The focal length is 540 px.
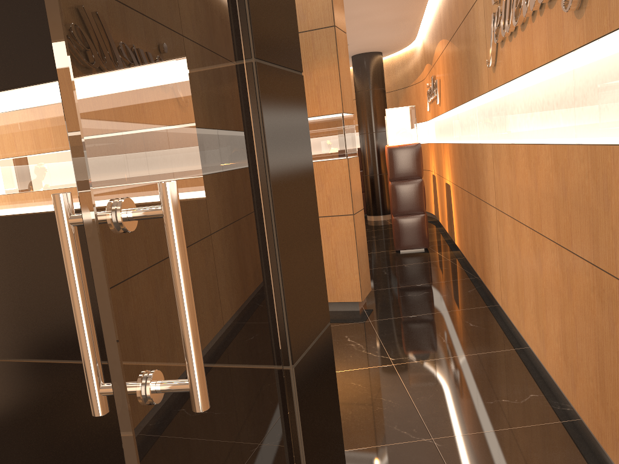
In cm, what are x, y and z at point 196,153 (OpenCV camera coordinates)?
(-21, -15, 101)

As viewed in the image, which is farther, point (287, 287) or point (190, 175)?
point (287, 287)

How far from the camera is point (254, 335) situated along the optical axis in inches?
51.1

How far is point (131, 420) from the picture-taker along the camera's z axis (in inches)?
26.9

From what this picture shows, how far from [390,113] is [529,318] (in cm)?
435

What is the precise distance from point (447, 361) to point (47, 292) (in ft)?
9.06

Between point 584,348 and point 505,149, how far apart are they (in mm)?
1687

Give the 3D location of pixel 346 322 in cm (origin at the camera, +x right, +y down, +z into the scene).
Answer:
(33, 82, 481)

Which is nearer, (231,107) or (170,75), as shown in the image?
(170,75)

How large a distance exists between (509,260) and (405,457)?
1883 mm

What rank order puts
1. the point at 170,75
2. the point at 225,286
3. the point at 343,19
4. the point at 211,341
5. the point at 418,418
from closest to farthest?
the point at 170,75 < the point at 211,341 < the point at 225,286 < the point at 418,418 < the point at 343,19

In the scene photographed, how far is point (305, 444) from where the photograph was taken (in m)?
1.63

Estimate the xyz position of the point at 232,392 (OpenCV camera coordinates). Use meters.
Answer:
(-0.16, 0.33, 1.09)

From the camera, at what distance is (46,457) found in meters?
1.96

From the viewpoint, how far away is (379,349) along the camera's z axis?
4098mm

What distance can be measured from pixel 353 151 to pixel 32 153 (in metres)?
3.59

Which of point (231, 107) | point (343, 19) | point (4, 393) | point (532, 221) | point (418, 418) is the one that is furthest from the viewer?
point (343, 19)

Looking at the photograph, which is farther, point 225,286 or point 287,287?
point 287,287

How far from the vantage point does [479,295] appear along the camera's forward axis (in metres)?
5.16

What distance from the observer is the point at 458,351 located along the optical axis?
12.8 ft

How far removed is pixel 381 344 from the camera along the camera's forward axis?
4191 millimetres

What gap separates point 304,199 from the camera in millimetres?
1751

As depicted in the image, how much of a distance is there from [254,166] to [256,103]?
0.17 metres
